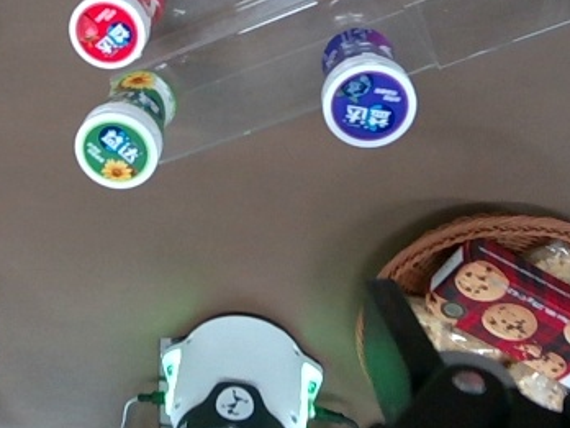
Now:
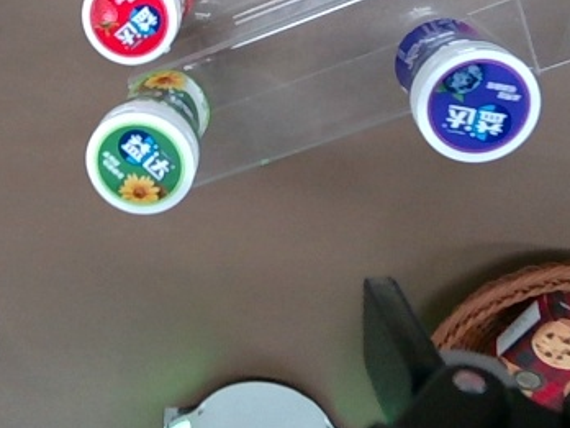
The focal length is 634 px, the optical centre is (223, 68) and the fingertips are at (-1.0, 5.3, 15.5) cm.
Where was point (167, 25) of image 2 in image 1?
[138, 37]
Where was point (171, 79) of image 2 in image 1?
[142, 79]
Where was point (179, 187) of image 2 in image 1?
[147, 168]
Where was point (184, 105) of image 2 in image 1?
[151, 103]
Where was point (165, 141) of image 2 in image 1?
[135, 134]
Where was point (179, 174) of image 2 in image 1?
[146, 158]
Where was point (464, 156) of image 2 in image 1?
[361, 143]
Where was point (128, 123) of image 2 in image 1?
[106, 121]
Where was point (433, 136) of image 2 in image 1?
[336, 129]
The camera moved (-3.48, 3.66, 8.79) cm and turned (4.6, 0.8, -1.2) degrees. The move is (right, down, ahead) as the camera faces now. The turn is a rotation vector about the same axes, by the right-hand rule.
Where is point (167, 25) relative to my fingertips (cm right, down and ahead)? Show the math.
Match in image 1: (138, 37)
Lens distortion: small
Without the rotation = (138, 37) rotated by (-4.6, -0.8, 1.2) degrees = (129, 86)
Parallax in y = 86 − 25 = 61 px
Pixels from centre = 86 − 68 = 18 px
Depth = (focal length × move down − pixels from centre × move ahead) / parallax = (634 × 3.66 − 18 × 8.79) / 61 = (2320.44 − 158.22) / 61 = 2162.22 / 61 = 35.4 cm
Right of the camera = (x − centre x) × depth / focal length = (167 − 223) × 35.4 / 634 = -3.1 cm
Down from the camera = (y − centre y) × depth / focal length = (25 − 68) × 35.4 / 634 = -2.4 cm
Offset = (right, down, depth) − fingertips = (-3.1, -2.4, 35.4) − (-1.0, 5.3, 15.5) = (-2.1, -7.7, 19.9) cm
Between the fingers? no
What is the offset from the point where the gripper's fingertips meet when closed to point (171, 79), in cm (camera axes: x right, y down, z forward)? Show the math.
Match in image 1: (142, 79)
Lens distortion: small
Without the rotation = (142, 79) rotated by (-4.6, -0.8, 1.2) degrees = (132, 128)
Parallax in y = 128 − 79 = 49 px
Pixels from centre = 128 − 68 = 60 px
Depth = (focal length × move down − pixels from centre × move ahead) / parallax = (634 × 3.66 − 60 × 8.79) / 49 = (2320.44 − 527.4) / 49 = 1793.04 / 49 = 36.6 cm
Right of the camera = (x − centre x) × depth / focal length = (171 − 223) × 36.6 / 634 = -3.0 cm
Down from the camera = (y − centre y) × depth / focal length = (79 − 68) × 36.6 / 634 = 0.6 cm
Offset = (right, down, depth) − fingertips = (-3.0, 0.6, 36.6) − (-1.0, 5.3, 15.5) = (-2.0, -4.7, 21.1) cm
Between the fingers? no
